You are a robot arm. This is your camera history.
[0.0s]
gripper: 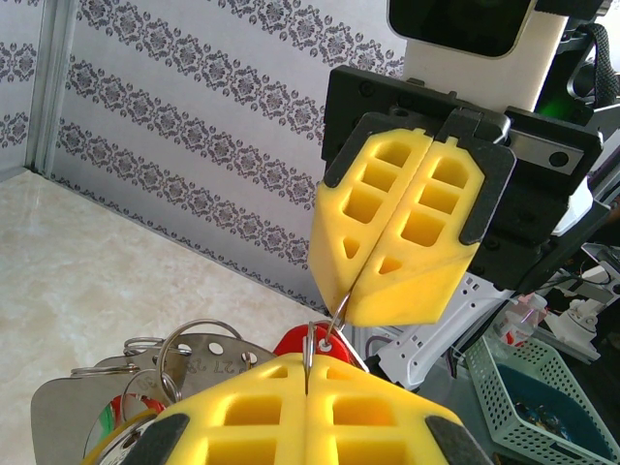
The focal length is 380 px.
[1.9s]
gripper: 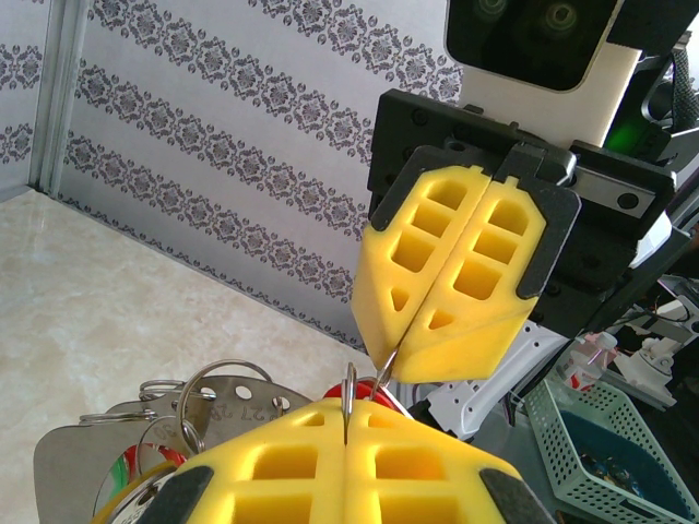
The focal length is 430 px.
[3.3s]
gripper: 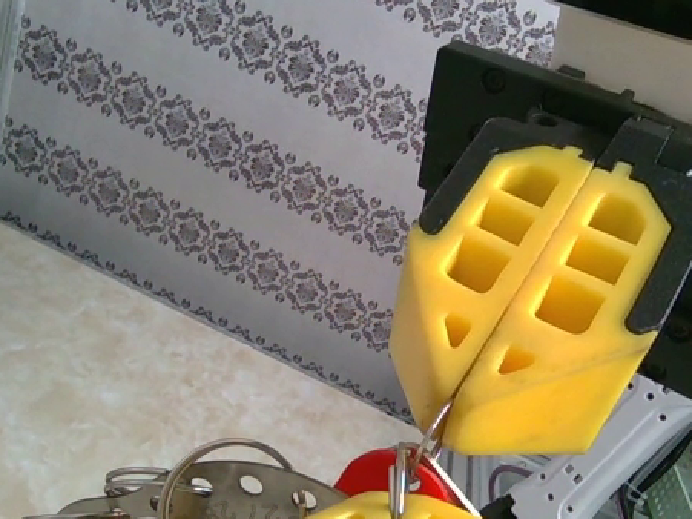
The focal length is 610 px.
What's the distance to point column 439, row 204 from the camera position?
13 centimetres
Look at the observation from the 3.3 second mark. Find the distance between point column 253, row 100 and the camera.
76 centimetres
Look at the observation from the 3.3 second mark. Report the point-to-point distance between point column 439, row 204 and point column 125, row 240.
82 centimetres
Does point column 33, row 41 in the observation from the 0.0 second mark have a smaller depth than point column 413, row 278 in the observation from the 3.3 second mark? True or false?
false
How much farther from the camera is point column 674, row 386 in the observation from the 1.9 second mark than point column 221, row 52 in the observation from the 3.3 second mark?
59 centimetres
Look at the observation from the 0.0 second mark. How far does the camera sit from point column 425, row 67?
15 centimetres
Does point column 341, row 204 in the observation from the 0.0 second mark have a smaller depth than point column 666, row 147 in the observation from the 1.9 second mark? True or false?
true
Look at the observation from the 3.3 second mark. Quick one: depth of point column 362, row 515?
8 centimetres
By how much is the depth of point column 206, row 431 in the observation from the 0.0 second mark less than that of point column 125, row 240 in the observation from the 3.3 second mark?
81 centimetres
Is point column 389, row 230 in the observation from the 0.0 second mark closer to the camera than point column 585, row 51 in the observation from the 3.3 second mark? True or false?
true
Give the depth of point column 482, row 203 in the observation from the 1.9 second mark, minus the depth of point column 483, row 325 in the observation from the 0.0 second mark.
-73 centimetres
